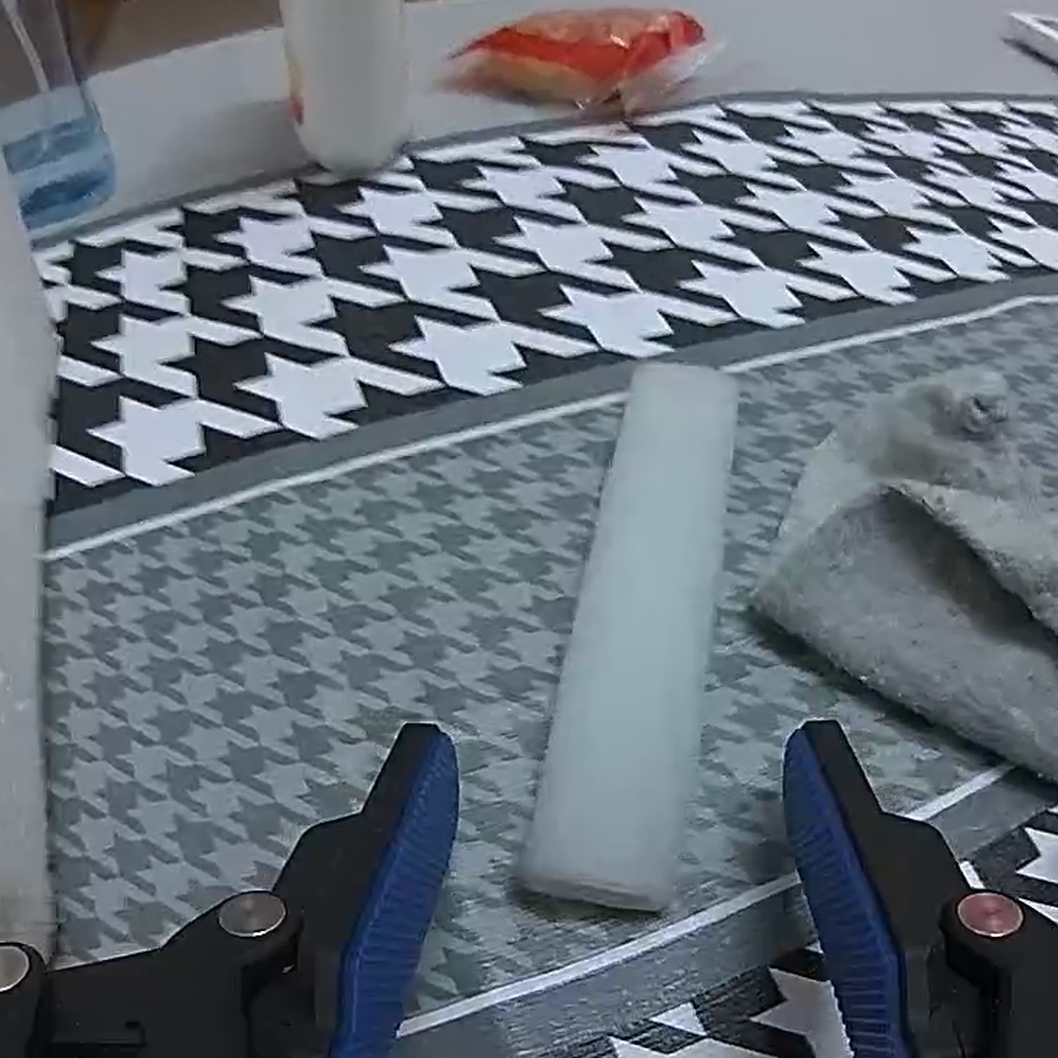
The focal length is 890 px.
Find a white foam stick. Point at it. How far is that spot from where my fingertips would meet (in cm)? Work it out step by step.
Where the fingertips would meet: at (616, 744), depth ≈ 13.1 cm
White foam stick: at (645, 606), depth ≈ 14.5 cm
Ahead = object depth - fingertip depth = 14.5 - 13.1 = 1.4 cm
Right of the fingertips ≈ 0.5 cm
Down from the fingertips ≈ -1.9 cm
Total distance = sqrt(ahead^2 + right^2 + down^2) = sqrt(1.4^2 + 0.5^2 + (-1.9)^2) = 2.4 cm
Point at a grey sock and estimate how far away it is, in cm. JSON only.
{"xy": [1015, 606], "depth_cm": 13.8}
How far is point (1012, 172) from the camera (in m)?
0.282
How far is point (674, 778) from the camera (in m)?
0.127
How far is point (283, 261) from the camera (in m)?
0.216
